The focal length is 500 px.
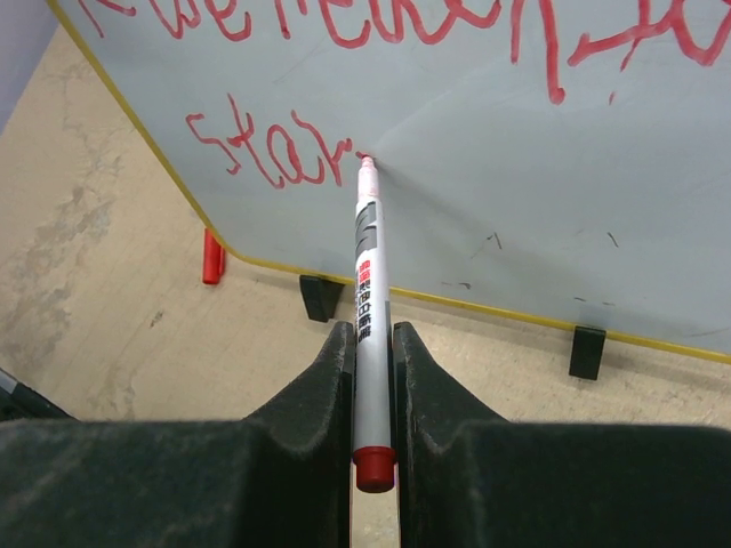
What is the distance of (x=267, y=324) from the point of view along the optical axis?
1.074 feet

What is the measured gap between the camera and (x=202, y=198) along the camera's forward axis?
0.949 feet

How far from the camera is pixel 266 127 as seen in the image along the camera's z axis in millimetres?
215

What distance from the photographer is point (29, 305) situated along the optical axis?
44.4 centimetres

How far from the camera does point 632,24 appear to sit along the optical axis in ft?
0.396

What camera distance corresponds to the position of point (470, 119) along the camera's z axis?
165mm

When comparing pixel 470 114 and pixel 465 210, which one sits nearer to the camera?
pixel 470 114

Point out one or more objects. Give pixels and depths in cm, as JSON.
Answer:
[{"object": "marker", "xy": [368, 287], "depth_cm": 14.9}]

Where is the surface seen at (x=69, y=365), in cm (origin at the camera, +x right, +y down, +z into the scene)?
(-23.5, 7.3, 39.7)

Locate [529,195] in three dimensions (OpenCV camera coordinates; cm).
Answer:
(5.9, -2.8, 17.8)

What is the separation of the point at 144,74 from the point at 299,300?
15.5cm

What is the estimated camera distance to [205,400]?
1.084 ft

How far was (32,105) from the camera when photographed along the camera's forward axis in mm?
547

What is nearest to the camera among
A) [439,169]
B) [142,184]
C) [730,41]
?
[730,41]

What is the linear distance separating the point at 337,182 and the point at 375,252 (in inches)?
2.86

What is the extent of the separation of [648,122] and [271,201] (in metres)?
0.177

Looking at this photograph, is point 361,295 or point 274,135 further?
point 274,135

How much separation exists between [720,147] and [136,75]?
0.230m
